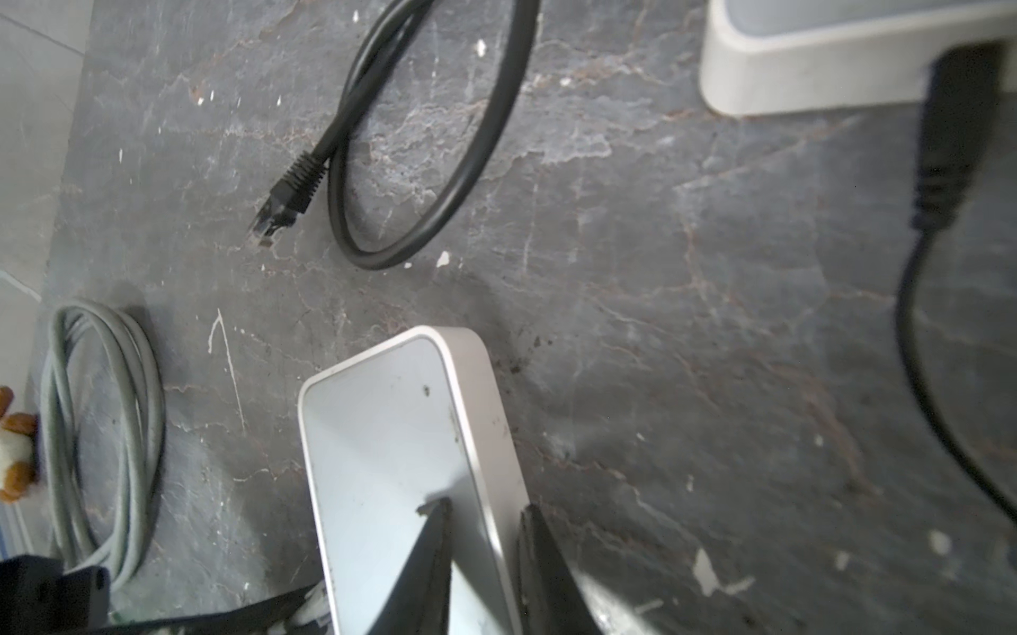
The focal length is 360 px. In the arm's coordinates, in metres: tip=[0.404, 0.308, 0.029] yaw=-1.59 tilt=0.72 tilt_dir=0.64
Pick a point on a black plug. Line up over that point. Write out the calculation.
Black plug: pixel (291, 194)
Spot straight below the gripper: (485, 521)
Offset right in the picture ≈ -0.087 m
Offset up in the picture ≈ 0.100 m
Picture right, in the arm's axes = (cos(yaw), sin(yaw)) = (cos(-1.59), sin(-1.59)) = (-0.019, -1.000)
Picture up, in the arm's axes = (-sin(yaw), cos(yaw)) = (1.000, -0.019)
Move = offset right × picture right + offset up × picture up = -0.087 × (-0.019, -1.000) + 0.100 × (1.000, -0.019) = (0.102, 0.085) m
New position = tip + move = (0.404, 0.308) + (0.102, 0.085) = (0.506, 0.393) m
Length of the move = √(0.102² + 0.085²) = 0.133 m
Lined up to begin with (within 0.02 m)? 0.133 ≥ 0.02, so no
